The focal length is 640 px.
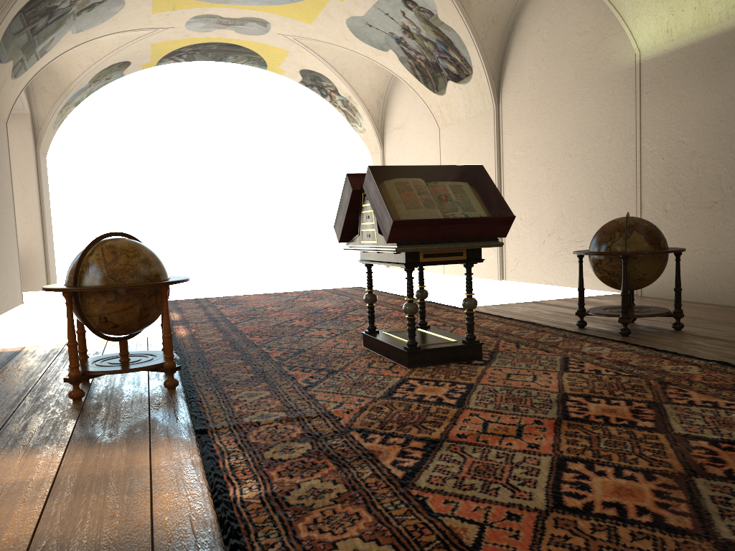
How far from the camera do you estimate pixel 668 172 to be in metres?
10.5

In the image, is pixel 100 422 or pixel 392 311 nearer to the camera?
pixel 100 422

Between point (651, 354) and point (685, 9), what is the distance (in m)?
6.46

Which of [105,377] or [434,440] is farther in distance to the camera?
[105,377]

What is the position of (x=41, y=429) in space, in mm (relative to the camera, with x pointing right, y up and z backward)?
(-2399, -1041, -4691)

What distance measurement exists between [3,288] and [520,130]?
461 inches

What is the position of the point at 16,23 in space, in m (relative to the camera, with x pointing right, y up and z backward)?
(-6.73, 5.07, -12.18)

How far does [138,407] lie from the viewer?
5158 mm

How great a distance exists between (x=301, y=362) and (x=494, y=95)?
35.9 ft

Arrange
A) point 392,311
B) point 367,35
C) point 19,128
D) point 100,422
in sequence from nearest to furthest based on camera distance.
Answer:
point 100,422 < point 392,311 < point 367,35 < point 19,128

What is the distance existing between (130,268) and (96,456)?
2.01 m

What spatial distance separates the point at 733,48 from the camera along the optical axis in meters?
9.19

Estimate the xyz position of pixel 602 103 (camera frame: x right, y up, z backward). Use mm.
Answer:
(4425, 3475, -11979)

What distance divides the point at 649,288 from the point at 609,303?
120 cm

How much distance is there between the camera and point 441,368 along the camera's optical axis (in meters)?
6.01

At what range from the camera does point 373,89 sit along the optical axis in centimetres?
2158

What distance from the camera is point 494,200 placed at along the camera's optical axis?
20.1 ft

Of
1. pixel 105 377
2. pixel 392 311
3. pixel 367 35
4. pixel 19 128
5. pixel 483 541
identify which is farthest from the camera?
pixel 19 128

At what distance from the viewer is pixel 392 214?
5.66 meters

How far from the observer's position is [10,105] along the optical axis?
575 inches

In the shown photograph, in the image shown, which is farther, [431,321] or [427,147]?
[427,147]

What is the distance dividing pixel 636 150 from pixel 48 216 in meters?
17.3

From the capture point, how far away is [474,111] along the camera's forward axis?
53.4 feet
